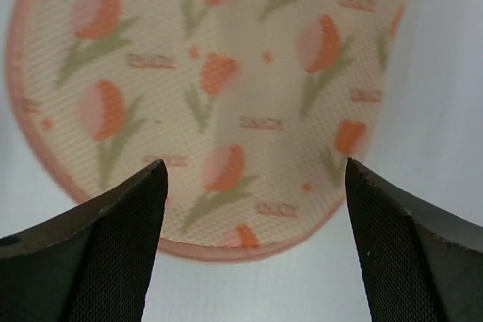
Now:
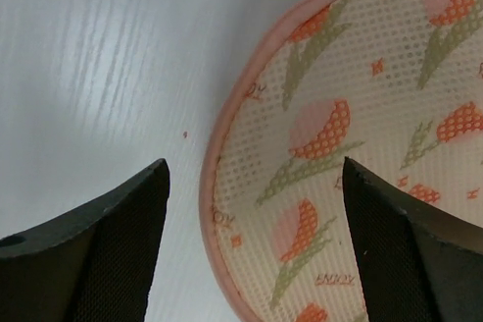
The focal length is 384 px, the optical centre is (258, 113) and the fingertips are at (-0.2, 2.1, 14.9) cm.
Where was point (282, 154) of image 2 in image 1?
[69, 39]
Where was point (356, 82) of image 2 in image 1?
out of view
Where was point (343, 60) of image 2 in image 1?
out of view
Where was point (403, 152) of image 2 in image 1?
[179, 22]
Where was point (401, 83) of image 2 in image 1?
out of view
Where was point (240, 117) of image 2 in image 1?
[28, 13]
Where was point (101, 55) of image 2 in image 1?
out of view
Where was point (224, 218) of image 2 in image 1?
[32, 104]
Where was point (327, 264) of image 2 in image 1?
[152, 146]
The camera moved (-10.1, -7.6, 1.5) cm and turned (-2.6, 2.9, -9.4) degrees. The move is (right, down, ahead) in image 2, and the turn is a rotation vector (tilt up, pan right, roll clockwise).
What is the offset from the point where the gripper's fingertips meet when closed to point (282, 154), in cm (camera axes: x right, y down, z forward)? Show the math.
In image 1: (69, 39)
Lens distortion: small
With the camera's turn undone = (69, 39) rotated by (2.6, -2.9, 9.4) degrees = (59, -14)
Parallax in x = 59 − 282 = -223 px
Pixels from centre = 59 − 258 = -199 px
Depth = (focal length × move right − pixels from centre × move ahead) ÷ parallax = (384 × (-10.1) − (-199) × 1.5) ÷ (-223) = (-3878.4 − (-298.5)) ÷ (-223) = -3579.9 ÷ (-223) = 16.1 cm
Right of the camera = (x − centre x) × depth ÷ focal length = (282 − 258) × 16.1 ÷ 384 = 1.0 cm
Down from the camera = (y − centre y) × depth ÷ focal length = (154 − 113) × 16.1 ÷ 384 = 1.7 cm
Offset = (right, down, depth) − fingertips = (1.0, 1.7, 16.1) − (-0.2, 2.1, 14.9) = (1.2, -0.4, 1.2) cm
Between the fingers? maybe
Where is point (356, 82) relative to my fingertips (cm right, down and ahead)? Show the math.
In image 1: out of view, so can't triangulate
Depth by eye ≈ 15.6 cm
Right of the camera = (x − centre x) × depth ÷ focal length = (356 − 258) × 15.6 ÷ 384 = 4.0 cm
Down from the camera = (y − centre y) × depth ÷ focal length = (82 − 113) × 15.6 ÷ 384 = -1.3 cm
Offset = (right, down, depth) − fingertips = (4.0, -1.3, 15.6) − (-0.2, 2.1, 14.9) = (4.2, -3.4, 0.7) cm
Between the fingers? no
